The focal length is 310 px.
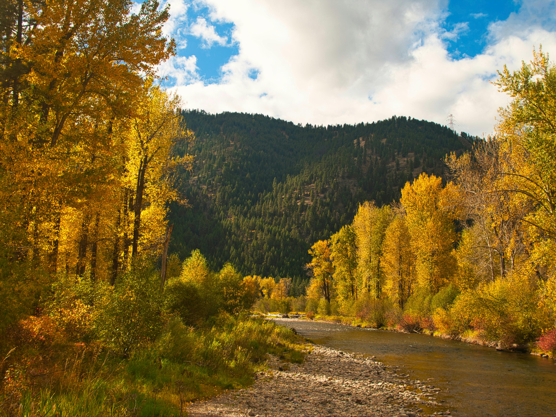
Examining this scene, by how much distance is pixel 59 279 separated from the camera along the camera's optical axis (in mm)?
11836

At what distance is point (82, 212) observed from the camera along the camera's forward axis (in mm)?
17894

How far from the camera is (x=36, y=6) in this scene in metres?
12.7

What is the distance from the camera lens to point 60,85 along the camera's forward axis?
12502 mm

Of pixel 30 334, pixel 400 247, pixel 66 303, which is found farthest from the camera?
pixel 400 247

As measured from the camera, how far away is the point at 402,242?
1445 inches

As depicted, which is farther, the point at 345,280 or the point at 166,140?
the point at 345,280

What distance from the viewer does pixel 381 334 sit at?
30.3 meters

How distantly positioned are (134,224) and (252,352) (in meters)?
10.3

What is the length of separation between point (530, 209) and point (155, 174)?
1045 inches

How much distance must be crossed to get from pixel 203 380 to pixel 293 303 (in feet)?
216

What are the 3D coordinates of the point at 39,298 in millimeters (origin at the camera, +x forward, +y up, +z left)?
(9352, -2643, 6987)

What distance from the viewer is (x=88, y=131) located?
13.9 metres

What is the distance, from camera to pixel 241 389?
1086 centimetres

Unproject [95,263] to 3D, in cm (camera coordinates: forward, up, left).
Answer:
(2120, -367, 1222)

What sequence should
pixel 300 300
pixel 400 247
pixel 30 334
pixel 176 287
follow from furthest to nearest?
pixel 300 300
pixel 400 247
pixel 176 287
pixel 30 334

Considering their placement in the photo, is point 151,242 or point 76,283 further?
point 151,242

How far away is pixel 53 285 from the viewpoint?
9844 millimetres

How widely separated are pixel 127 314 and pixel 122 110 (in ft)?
28.0

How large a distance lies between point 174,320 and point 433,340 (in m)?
21.2

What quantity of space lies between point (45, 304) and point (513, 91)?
2404 centimetres

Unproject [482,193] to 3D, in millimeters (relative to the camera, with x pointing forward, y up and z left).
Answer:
(24010, 1173, -16168)

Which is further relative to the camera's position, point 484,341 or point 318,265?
point 318,265
